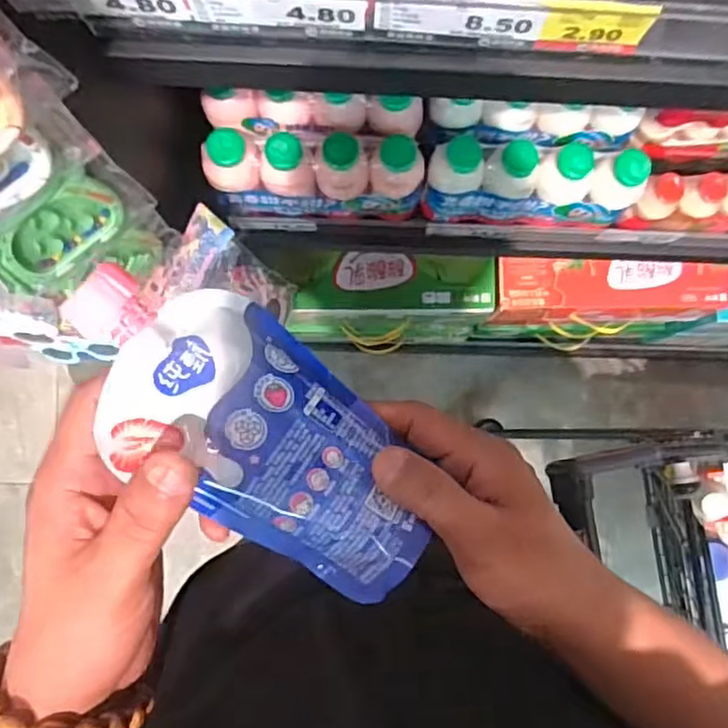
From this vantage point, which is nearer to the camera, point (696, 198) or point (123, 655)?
point (123, 655)

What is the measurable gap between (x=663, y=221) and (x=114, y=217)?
0.532 m

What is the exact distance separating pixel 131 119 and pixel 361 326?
0.536m

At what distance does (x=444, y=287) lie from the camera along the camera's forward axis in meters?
0.936

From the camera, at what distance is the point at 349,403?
0.989 feet

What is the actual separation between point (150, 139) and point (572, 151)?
389 millimetres

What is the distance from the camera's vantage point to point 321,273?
3.154 ft

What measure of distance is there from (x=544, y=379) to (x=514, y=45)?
3.569ft

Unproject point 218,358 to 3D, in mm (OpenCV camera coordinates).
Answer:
(-62, -1, 284)

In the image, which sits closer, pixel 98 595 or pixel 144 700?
pixel 98 595

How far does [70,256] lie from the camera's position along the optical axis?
0.423 meters

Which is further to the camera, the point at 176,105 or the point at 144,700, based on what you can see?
the point at 176,105

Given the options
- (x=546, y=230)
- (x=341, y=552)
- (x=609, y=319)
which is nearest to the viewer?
(x=341, y=552)

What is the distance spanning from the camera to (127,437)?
0.261 m

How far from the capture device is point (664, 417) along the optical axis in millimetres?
1404

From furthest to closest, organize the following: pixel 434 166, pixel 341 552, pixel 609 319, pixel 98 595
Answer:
pixel 609 319 > pixel 434 166 > pixel 341 552 > pixel 98 595

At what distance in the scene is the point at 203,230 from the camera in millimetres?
633

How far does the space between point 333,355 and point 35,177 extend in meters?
1.069

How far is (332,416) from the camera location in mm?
290

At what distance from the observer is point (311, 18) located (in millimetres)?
361

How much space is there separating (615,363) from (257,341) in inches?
47.76

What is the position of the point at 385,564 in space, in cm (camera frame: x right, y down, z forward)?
(1.0, 8.9, 27.4)

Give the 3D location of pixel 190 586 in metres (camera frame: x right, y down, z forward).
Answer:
(-0.156, 0.206, 0.580)
